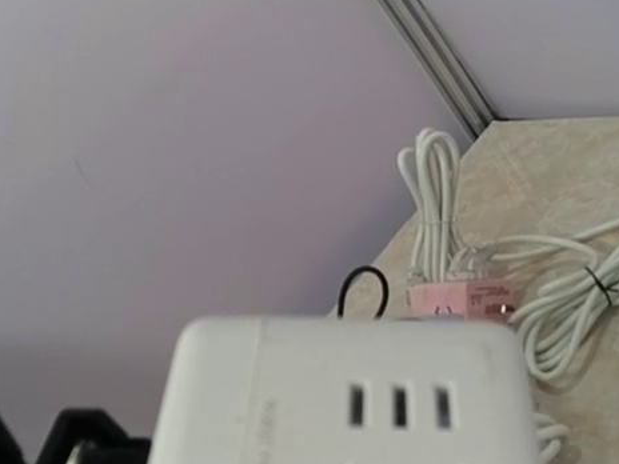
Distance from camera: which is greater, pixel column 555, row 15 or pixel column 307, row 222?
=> Pixel column 307, row 222.
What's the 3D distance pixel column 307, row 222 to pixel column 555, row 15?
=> 36 cm.
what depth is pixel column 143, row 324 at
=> 70 cm.
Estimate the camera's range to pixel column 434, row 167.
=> 56 cm.
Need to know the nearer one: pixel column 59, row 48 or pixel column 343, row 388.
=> Pixel column 343, row 388.
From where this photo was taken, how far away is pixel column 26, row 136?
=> 63 cm.
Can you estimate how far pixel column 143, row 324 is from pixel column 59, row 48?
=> 29 cm.
